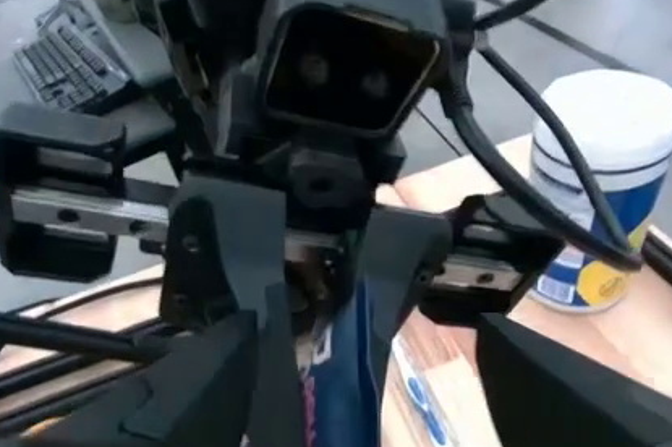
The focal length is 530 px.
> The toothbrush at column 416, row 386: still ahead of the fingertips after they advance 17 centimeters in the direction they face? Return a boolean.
true
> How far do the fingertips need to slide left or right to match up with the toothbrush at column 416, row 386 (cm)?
right 8.2 centimeters
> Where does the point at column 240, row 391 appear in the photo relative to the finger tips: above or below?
below
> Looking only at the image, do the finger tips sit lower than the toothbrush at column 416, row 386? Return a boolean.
false
